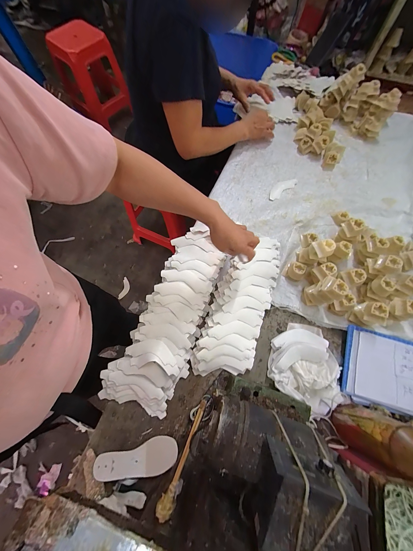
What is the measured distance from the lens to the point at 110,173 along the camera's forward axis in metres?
0.270

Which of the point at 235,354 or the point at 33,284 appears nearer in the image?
the point at 33,284

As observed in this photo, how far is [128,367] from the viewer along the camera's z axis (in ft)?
1.429

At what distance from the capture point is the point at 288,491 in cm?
22.1

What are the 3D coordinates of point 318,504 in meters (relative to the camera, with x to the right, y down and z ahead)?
(0.117, 0.239, 0.216)

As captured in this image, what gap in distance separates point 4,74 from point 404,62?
1.388 meters

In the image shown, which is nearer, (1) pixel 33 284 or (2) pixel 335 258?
(1) pixel 33 284

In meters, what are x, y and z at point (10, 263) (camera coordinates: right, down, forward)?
(-0.160, -0.010, 0.169)

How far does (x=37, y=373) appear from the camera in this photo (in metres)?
0.229

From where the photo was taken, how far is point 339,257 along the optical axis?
51.7 cm

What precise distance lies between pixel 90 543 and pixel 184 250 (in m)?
0.469

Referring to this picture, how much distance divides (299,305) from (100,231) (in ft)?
4.411

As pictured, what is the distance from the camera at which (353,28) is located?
87.1cm

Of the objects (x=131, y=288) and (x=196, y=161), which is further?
(x=131, y=288)

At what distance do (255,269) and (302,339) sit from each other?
0.192m

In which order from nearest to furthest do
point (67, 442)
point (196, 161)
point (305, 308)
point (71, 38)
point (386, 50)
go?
point (305, 308) < point (196, 161) < point (386, 50) < point (67, 442) < point (71, 38)

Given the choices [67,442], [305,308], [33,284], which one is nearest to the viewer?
[33,284]

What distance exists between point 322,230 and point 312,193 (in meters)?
0.137

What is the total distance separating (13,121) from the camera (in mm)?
159

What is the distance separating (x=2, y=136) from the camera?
0.156 metres

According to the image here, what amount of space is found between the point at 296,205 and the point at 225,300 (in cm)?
37.9

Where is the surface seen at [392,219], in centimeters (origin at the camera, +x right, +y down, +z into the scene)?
(55.9, -16.7, 62.4)

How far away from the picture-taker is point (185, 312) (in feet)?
1.585
